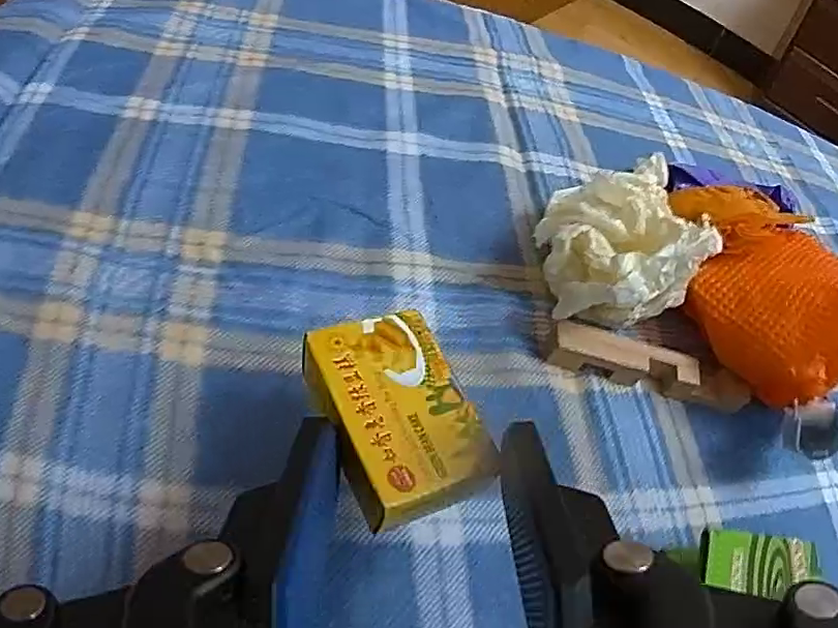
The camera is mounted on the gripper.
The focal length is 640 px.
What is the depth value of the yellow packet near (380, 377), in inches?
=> 4.8 in
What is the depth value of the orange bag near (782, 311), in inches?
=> 7.2 in
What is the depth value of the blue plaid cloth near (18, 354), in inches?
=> 5.7 in
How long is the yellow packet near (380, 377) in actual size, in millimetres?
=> 41 mm
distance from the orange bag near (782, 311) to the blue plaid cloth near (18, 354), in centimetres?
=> 22.8 cm
